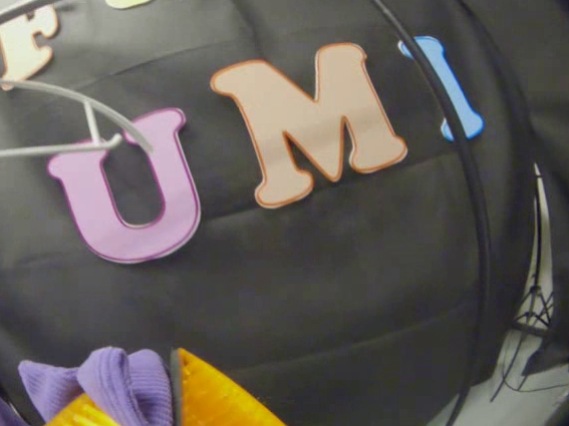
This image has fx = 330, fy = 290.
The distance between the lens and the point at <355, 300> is 607 millimetres.
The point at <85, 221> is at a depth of 505 millimetres.
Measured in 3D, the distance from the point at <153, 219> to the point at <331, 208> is 329 millimetres.
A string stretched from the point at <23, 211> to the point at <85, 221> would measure 148 millimetres.
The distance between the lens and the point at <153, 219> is 533 millimetres.
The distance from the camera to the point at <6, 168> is 470 millimetres.
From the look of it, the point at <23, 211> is 476 millimetres from the camera.
